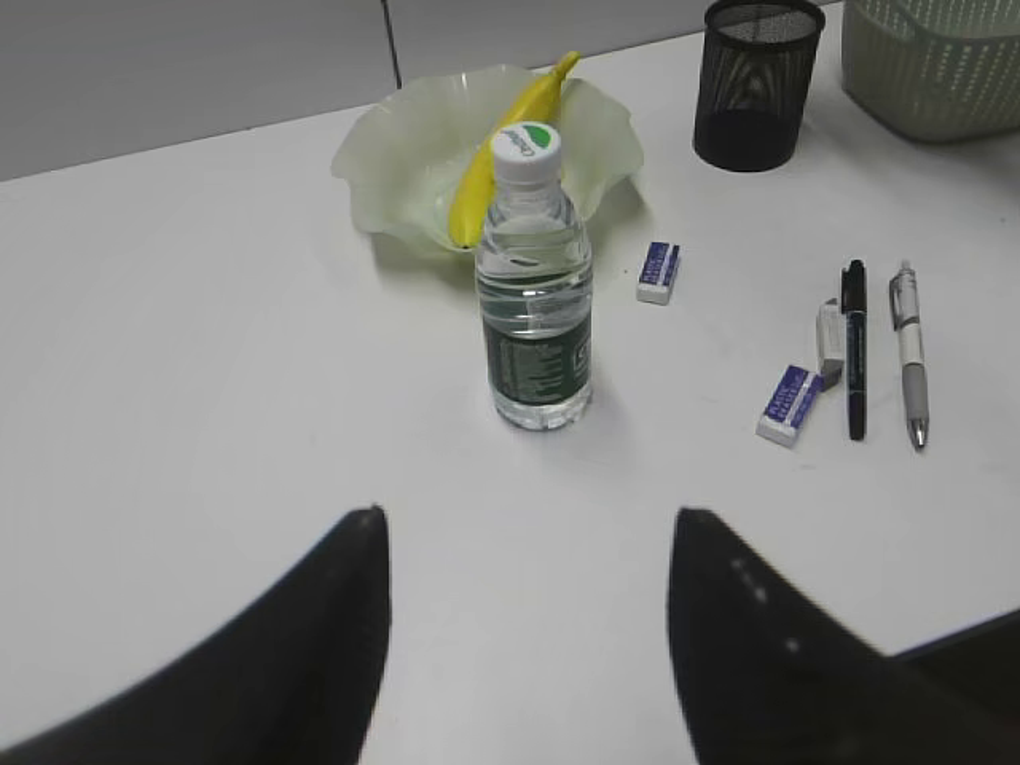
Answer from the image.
Input: If you widened the canvas to add room next to the white cap @ (526, 147) on the side away from the black pen @ (855, 282), which edge would you extend, right or left?
A: left
B: right
Output: A
Input: Measuring each object's horizontal distance from the right edge of the image, which is farther, the black pen @ (855, 282) or the white cap @ (526, 147)?
A: the black pen
B: the white cap
Output: B
Input: When the eraser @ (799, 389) is dragged toward the photo's centre, which side of it trails, left or right?
A: right
B: left
Output: A
Input: Which side of the photo, bottom or top, should a crop start from so that the white cap @ (526, 147) disappears before the silver pen @ (904, 303)?
A: top
B: bottom
Output: A
Input: Ranking the objects by how close they appear to the image's bottom edge, closest first, does the white cap @ (526, 147) rank above the eraser?
A: no
B: yes
Output: A
